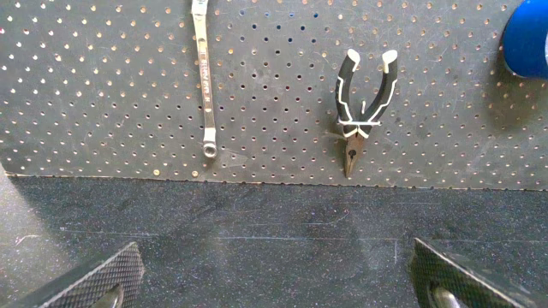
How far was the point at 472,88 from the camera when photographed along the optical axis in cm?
32.0

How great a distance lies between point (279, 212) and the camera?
13.05 inches

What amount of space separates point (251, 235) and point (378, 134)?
7.78 inches

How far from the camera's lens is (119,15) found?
29.1cm

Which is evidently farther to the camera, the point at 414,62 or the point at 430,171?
the point at 430,171

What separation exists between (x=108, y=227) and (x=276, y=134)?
0.720 ft

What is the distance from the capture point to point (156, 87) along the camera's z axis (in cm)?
32.4

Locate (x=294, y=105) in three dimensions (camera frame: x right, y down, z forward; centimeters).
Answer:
(3.2, -5.9, 33.3)

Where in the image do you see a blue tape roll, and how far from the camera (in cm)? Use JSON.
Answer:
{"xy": [527, 38], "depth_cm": 28.3}

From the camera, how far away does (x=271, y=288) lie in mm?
247

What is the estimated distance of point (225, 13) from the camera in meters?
0.289

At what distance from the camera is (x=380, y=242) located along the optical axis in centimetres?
29.5

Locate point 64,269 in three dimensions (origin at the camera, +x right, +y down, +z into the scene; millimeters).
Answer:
(-190, 108, 257)

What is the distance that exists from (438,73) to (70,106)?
436mm

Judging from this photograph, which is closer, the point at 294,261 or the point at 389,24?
the point at 294,261

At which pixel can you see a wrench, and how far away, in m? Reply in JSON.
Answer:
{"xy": [204, 78], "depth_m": 0.311}

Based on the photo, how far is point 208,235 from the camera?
298 mm

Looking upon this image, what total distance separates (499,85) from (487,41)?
0.055 metres

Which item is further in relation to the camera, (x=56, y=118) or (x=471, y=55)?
(x=56, y=118)
